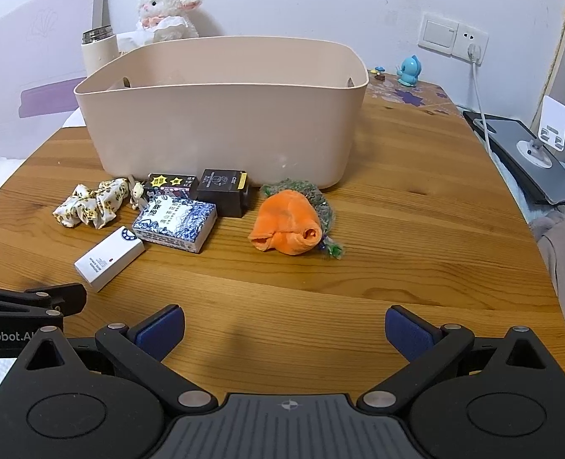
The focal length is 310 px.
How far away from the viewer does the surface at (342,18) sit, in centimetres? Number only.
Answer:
59
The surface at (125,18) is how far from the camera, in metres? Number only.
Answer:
0.62
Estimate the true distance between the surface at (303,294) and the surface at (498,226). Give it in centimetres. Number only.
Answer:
25
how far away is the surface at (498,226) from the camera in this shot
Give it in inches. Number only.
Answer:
12
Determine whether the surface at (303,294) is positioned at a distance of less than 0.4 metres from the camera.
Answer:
yes
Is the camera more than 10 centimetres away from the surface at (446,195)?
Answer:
yes
